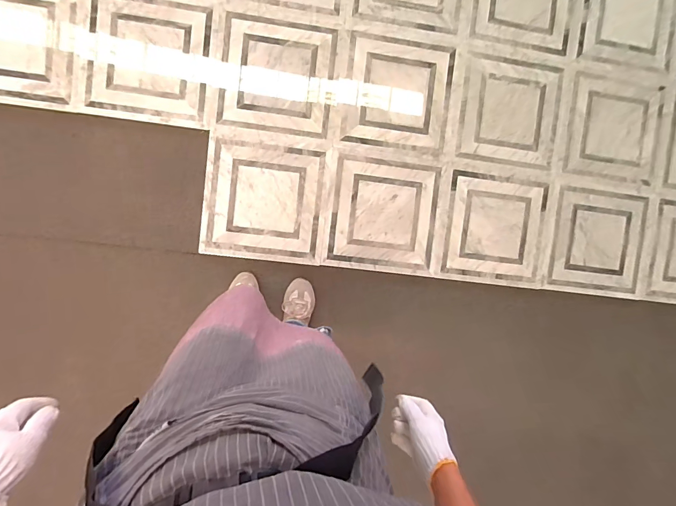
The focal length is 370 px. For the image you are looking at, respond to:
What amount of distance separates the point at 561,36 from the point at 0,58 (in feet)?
5.990

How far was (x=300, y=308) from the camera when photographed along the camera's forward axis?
118.1 cm

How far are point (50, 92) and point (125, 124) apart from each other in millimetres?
239

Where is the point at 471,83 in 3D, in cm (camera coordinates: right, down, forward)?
(44.9, -57.1, 125.0)

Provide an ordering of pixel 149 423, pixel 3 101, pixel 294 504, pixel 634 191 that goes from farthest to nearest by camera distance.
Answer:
1. pixel 634 191
2. pixel 3 101
3. pixel 149 423
4. pixel 294 504

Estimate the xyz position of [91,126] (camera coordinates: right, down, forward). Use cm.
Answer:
(-77.1, -39.5, 116.1)

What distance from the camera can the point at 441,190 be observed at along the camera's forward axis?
4.139 ft

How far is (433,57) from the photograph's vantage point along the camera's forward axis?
4.054 ft

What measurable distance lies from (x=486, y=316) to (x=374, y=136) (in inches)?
30.98

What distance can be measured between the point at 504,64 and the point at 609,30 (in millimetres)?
392

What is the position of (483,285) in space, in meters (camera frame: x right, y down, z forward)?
(0.508, 0.114, 1.299)

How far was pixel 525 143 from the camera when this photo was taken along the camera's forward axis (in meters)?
1.251

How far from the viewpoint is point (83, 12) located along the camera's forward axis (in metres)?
1.142

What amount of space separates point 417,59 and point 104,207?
112.8 centimetres

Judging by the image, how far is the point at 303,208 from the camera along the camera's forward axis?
123.4 cm

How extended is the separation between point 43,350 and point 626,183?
6.669 feet

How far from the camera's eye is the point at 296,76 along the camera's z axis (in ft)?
3.981

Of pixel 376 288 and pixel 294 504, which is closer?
pixel 294 504

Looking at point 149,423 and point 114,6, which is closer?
point 149,423

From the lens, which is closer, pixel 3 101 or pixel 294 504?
pixel 294 504

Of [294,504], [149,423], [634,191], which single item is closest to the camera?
[294,504]

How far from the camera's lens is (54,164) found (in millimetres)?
1150

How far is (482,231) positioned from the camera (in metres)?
1.265
